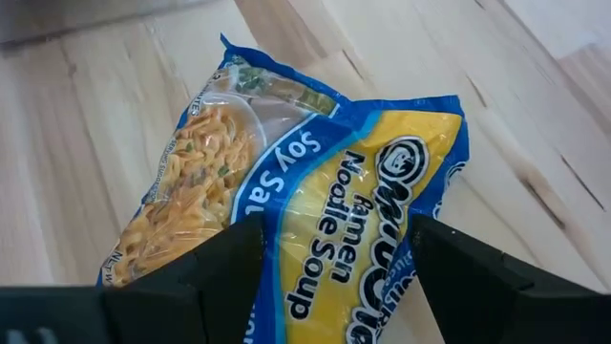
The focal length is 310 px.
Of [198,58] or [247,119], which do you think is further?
[198,58]

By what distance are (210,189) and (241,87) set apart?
4.4 cm

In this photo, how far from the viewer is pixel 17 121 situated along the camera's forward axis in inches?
6.26

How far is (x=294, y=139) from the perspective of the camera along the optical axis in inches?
4.45

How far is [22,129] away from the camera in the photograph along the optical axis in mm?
158

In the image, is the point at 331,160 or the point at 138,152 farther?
the point at 138,152

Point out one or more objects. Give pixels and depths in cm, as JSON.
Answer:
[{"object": "yellow-and-blue noodle packet", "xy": [305, 229], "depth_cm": 10.2}]

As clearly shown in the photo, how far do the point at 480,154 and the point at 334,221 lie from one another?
9.7 centimetres

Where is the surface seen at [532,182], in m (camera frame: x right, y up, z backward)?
(0.109, -0.005, -0.151)

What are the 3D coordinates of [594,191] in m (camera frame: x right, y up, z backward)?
(0.138, -0.010, -0.149)

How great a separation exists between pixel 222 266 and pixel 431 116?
0.306 feet

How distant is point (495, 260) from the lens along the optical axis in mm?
71

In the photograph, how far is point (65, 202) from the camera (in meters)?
0.15

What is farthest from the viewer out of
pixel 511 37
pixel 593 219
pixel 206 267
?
pixel 511 37

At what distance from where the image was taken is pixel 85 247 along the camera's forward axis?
144 mm

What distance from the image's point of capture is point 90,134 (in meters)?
0.16

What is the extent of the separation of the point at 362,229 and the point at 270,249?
0.102 feet

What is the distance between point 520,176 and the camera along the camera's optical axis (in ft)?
0.50
